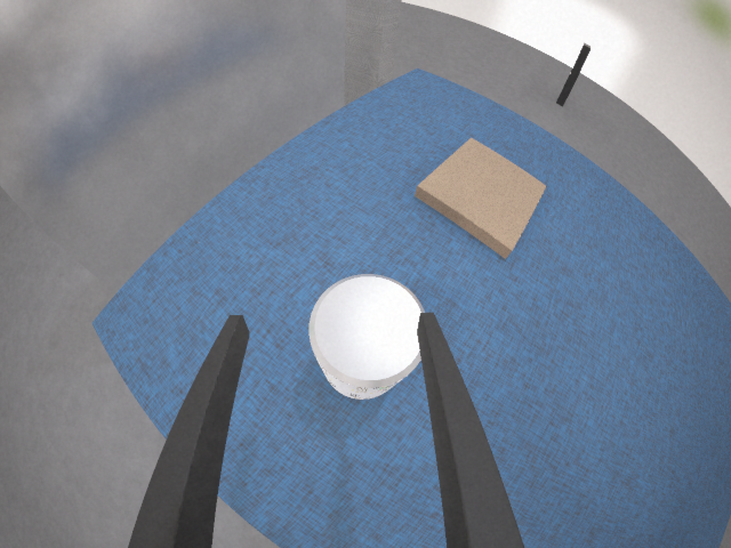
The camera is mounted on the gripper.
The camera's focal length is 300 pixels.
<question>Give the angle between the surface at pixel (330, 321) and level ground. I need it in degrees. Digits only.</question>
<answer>0</answer>
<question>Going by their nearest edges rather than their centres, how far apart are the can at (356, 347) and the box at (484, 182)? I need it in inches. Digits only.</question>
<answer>6.5</answer>
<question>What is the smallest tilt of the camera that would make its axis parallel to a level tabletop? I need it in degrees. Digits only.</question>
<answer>62</answer>
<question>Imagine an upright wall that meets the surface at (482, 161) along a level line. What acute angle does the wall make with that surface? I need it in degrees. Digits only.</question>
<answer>90</answer>
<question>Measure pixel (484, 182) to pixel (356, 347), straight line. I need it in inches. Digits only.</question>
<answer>12.1</answer>
